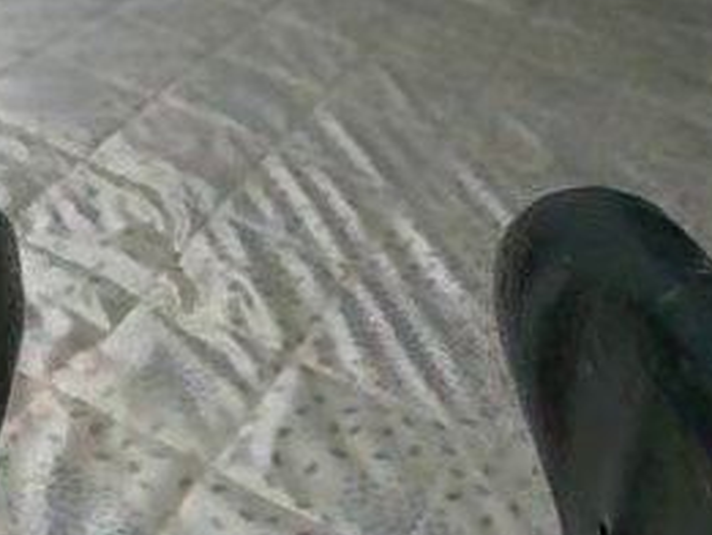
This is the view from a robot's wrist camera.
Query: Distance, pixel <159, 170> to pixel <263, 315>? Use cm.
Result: The direct distance between pixel <159, 170> and pixel <263, 315> works out to 14.3 centimeters.
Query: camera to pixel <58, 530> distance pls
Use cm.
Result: Seen from the camera, pixel <58, 530> lies at a depth of 49.0 centimeters.
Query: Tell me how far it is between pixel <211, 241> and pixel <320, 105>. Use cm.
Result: Straight-line distance, pixel <211, 241> to pixel <320, 105>: 20.0 centimeters.
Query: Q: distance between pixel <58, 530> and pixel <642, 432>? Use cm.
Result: The 3D distance between pixel <58, 530> and pixel <642, 432> comes to 45.0 centimeters.
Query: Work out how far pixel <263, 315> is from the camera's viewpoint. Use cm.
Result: In this image, the depth of pixel <263, 315> is roughly 63.4 centimeters.
